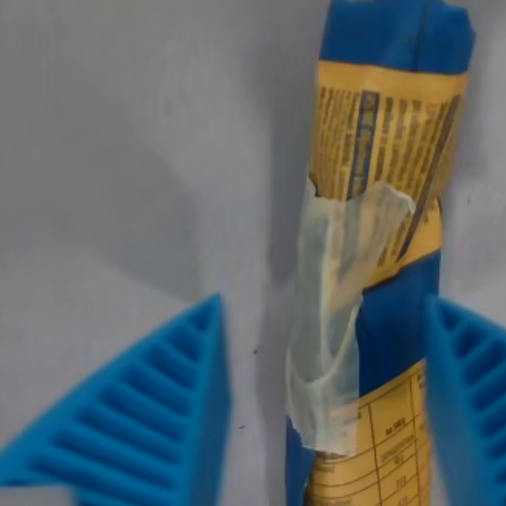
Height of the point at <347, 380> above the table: 0.035 m
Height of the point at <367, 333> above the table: 0.031 m
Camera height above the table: 0.208 m
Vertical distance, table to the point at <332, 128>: 0.029 m
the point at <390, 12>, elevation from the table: 0.033 m
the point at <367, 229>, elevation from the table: 0.034 m
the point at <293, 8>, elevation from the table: 0.000 m
